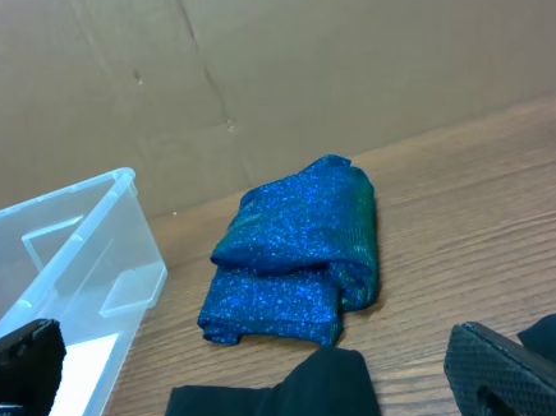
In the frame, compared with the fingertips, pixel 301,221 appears higher.
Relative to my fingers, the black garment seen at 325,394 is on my right.
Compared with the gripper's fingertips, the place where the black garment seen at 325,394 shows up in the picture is lower.
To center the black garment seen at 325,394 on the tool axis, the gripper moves 5 centimetres right and 16 centimetres down.
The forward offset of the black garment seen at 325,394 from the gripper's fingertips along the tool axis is 12 centimetres.
